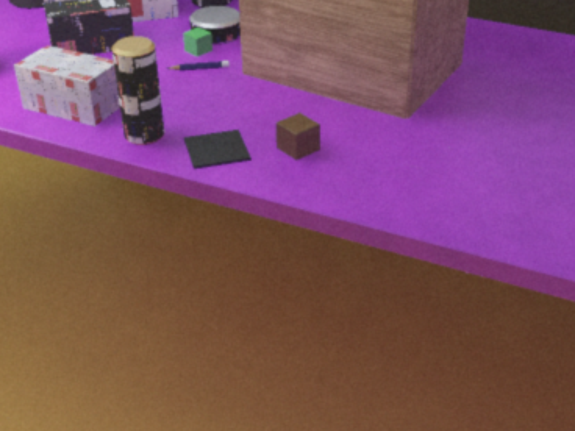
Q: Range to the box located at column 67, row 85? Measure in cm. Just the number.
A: 112.2
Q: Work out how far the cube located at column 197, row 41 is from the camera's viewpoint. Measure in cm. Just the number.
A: 130.2
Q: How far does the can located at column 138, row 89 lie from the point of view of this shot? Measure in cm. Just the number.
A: 105.0
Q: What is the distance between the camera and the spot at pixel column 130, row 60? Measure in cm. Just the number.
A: 102.6
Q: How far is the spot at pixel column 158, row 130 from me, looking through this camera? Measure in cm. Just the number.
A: 109.8
